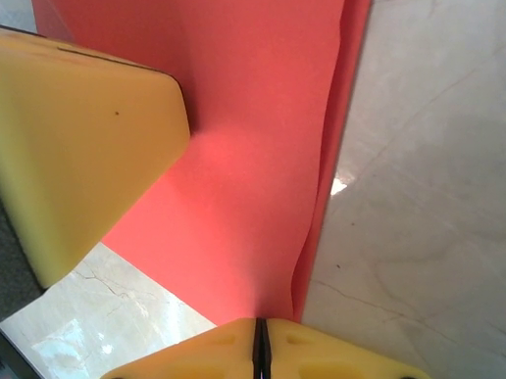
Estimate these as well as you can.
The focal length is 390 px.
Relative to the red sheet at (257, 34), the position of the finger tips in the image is lower.
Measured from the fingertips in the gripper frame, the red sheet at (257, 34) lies 0.1 inches left, 2.7 inches up and 0.1 inches forward.
